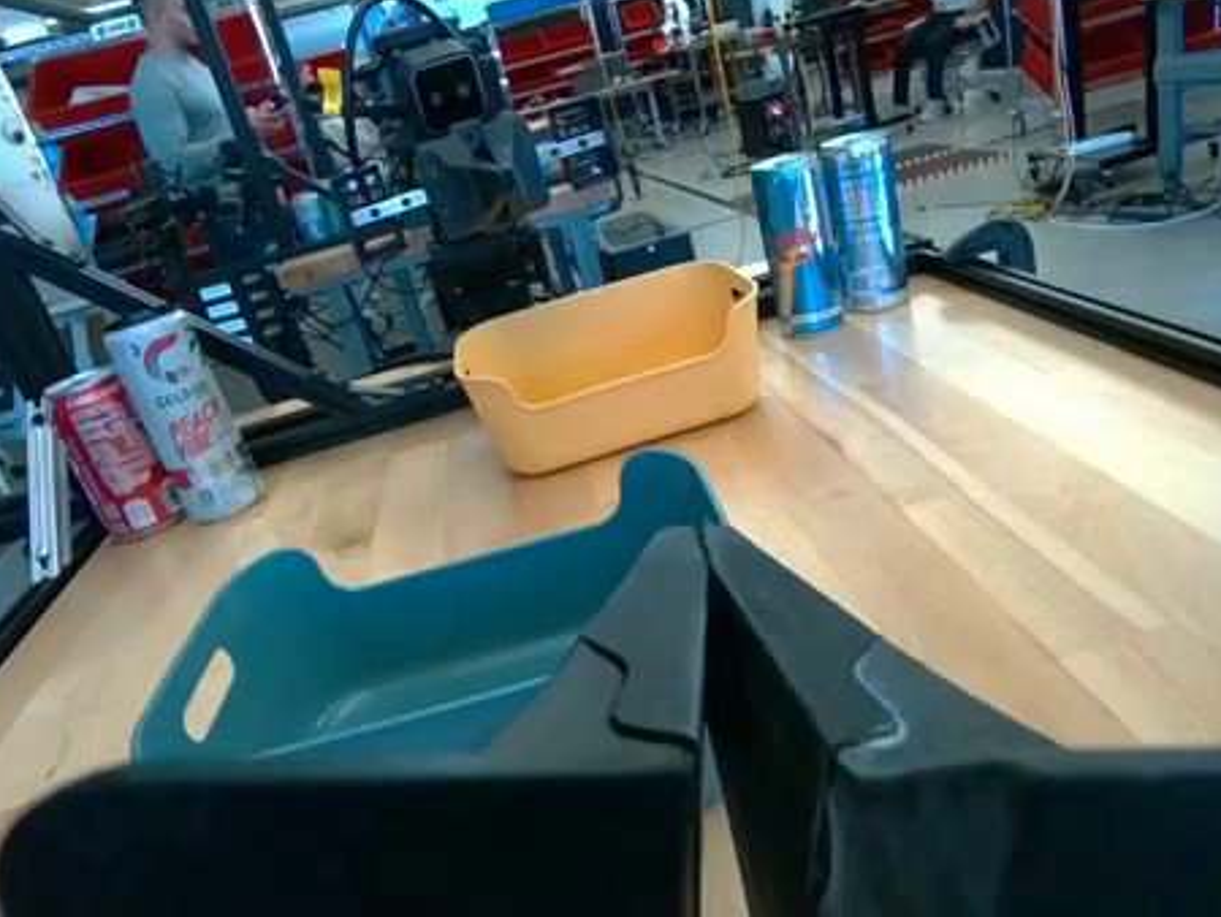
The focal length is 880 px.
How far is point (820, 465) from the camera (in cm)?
50.1
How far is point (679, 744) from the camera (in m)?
0.058
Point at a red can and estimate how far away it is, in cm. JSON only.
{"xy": [123, 478], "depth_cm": 64.7}
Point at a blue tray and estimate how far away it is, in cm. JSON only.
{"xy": [394, 668], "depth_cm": 41.2}
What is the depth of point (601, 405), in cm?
56.3
